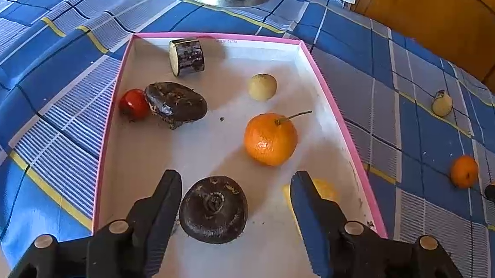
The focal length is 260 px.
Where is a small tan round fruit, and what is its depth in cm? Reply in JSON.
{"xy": [262, 85], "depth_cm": 24.1}
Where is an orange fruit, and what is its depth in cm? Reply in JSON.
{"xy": [271, 137], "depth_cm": 18.9}
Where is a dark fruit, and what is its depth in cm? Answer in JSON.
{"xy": [214, 211], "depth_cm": 15.3}
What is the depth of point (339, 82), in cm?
30.0
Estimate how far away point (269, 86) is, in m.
0.242
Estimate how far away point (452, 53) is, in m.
0.443
